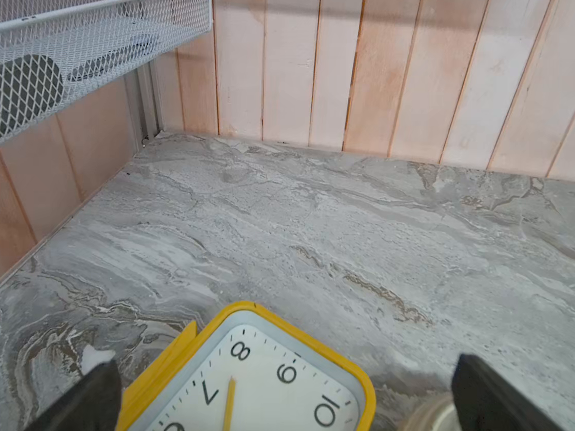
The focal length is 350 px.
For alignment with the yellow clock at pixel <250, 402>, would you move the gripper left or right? Going by the photo, left.
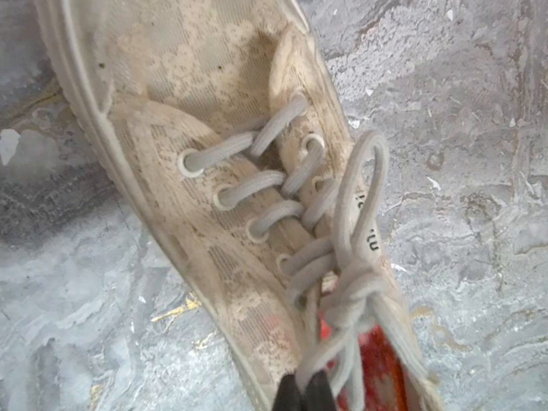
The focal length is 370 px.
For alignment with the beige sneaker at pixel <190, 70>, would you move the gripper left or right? Going by the photo, left.
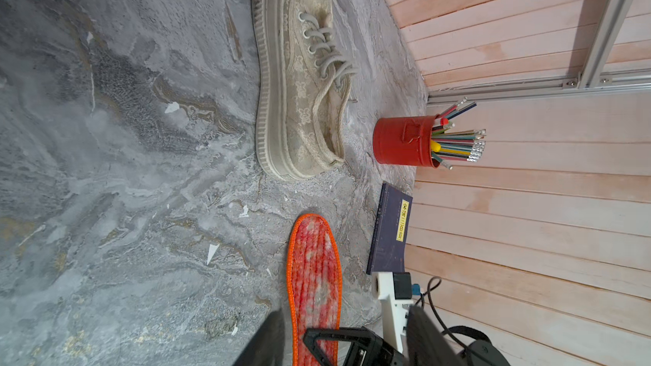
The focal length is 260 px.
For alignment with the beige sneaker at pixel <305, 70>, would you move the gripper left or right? Going by the photo, left.
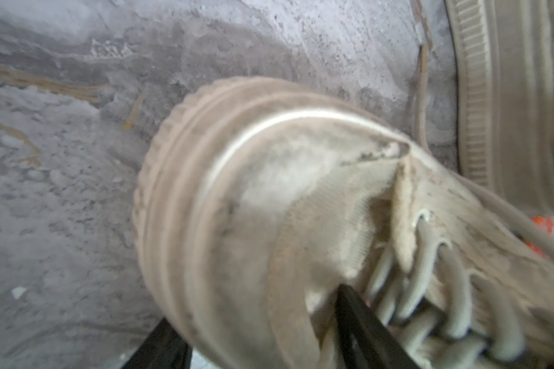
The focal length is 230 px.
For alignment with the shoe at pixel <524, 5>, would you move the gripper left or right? Going by the photo, right.
